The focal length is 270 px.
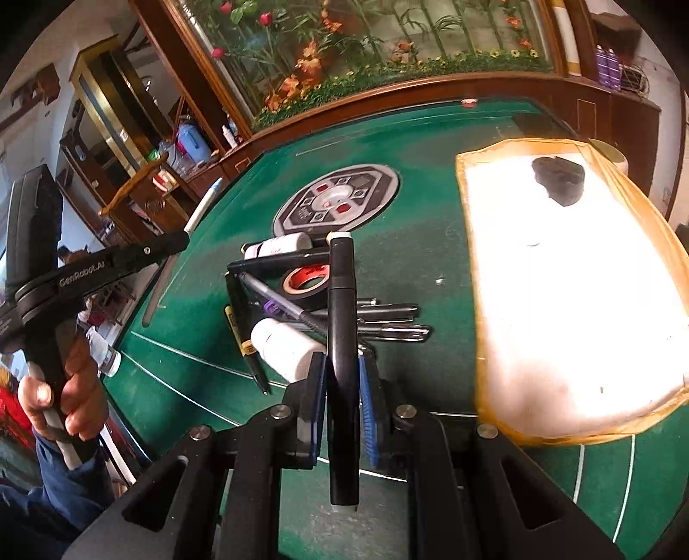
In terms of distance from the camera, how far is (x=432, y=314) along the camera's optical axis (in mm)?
192

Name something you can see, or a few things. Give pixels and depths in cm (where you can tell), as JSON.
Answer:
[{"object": "yellow-edged white tray", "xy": [560, 293], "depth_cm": 14.7}, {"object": "black marker", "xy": [341, 310], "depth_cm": 12.7}, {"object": "red tape roll", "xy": [307, 280], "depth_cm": 24.1}, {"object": "green table", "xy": [431, 241], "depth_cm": 23.9}, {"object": "small white bottle", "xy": [106, 358]}, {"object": "round grey-and-red disc", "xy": [338, 203], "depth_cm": 34.9}]

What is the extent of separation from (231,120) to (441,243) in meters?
1.679

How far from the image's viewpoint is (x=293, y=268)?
0.851 feet

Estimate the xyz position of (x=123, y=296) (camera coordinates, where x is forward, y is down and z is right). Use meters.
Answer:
(2.526, 0.082, -2.818)

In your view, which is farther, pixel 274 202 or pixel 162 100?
pixel 162 100

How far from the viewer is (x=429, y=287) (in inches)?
8.24

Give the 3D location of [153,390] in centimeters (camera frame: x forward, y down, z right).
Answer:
(26.2, 13.2, -24.8)

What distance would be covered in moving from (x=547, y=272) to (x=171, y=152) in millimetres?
2178

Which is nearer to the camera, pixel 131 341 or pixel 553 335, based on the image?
pixel 553 335

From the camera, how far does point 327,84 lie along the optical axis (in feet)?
3.586

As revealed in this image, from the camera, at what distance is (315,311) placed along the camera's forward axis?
225 mm

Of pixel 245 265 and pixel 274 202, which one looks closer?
pixel 245 265

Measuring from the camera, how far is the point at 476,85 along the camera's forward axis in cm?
82.5

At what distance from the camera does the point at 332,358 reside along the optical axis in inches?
4.61

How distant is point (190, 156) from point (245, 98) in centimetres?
59.7

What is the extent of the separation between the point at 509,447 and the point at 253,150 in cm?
175.0

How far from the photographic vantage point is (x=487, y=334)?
0.159 metres
